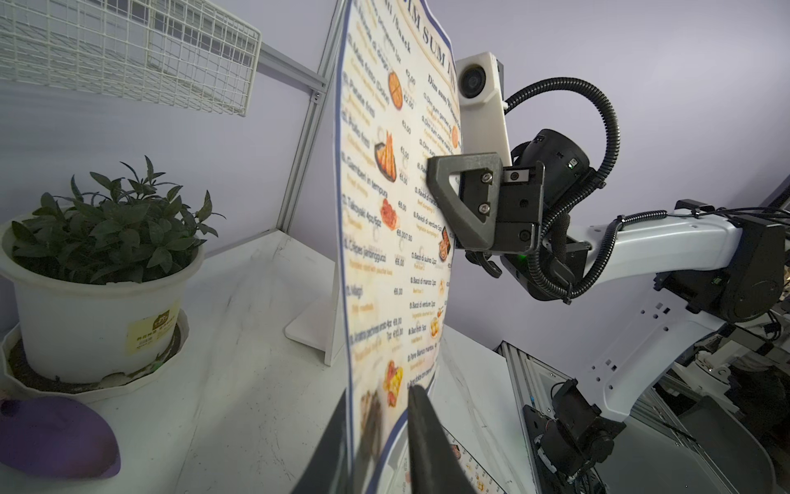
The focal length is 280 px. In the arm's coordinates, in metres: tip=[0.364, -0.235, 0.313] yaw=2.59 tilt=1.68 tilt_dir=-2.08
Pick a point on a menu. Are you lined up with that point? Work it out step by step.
Menu: at (396, 119)
Spot straight below the gripper: (384, 409)
Offset right in the picture ≈ -0.029 m (measured parallel to the ground, though from here the point appears right of the landing spot)
Offset up in the picture ≈ 0.057 m
Picture right, in the arm's axes = (cos(yaw), sin(yaw)) = (cos(2.59), sin(2.59)) = (-0.852, 0.524)
Picture up, in the arm's axes = (-sin(yaw), cos(yaw)) = (-0.524, -0.852)
Move = offset right × picture right + offset up × picture up = -0.029 × (-0.852, 0.524) + 0.057 × (-0.524, -0.852) = (-0.005, -0.064) m
Goal = tip + move = (0.364, -0.235) + (-0.005, -0.064) = (0.359, -0.299) m
Distance to move = √((-0.005)² + (-0.064)²) = 0.064 m
Lined up (within 0.02 m)? 0.064 ≥ 0.02, so no
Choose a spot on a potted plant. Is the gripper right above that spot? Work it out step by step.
Potted plant: at (100, 261)
Spot straight below the gripper: (384, 409)
Offset right in the picture ≈ -0.255 m
Offset up in the picture ≈ 0.180 m
Picture right, in the arm's axes = (cos(yaw), sin(yaw)) = (cos(2.59), sin(2.59)) = (-0.852, 0.524)
Picture up, in the arm's axes = (-sin(yaw), cos(yaw)) = (-0.524, -0.852)
Move = offset right × picture right + offset up × picture up = -0.255 × (-0.852, 0.524) + 0.180 × (-0.524, -0.852) = (0.123, -0.287) m
Goal = tip + move = (0.364, -0.235) + (0.123, -0.287) = (0.487, -0.522) m
Distance to move = √(0.123² + (-0.287)²) = 0.312 m
Lined up (within 0.02 m)? 0.312 ≥ 0.02, so no
